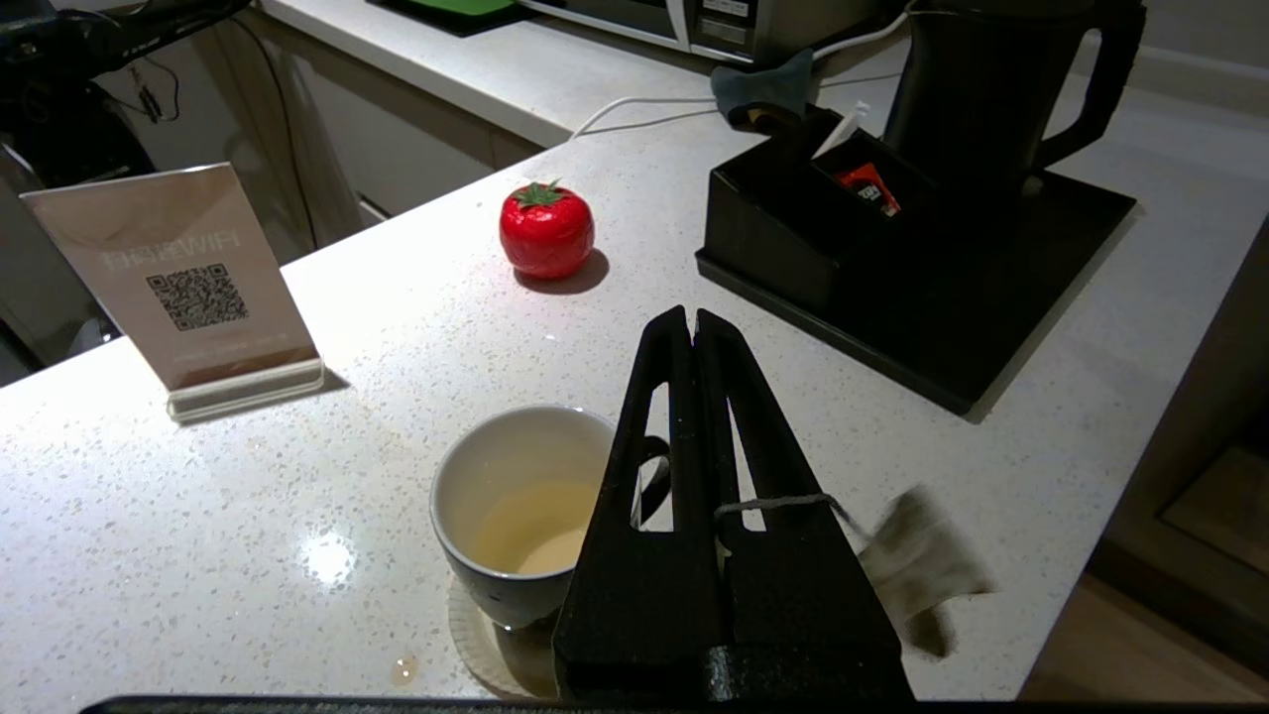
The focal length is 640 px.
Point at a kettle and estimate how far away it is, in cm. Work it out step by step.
Pixel: (993, 46)
Edge pixels: (895, 99), (1119, 99)
Size in the image = 1119 - 895 = 224 px
Actual size: about 17.5 cm
Depth = focal length * actual size / size in the image = 640 * 17.5 / 224 = 50.0 cm
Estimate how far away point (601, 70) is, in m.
0.860
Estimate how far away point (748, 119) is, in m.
0.728
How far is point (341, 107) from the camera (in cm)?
120.5
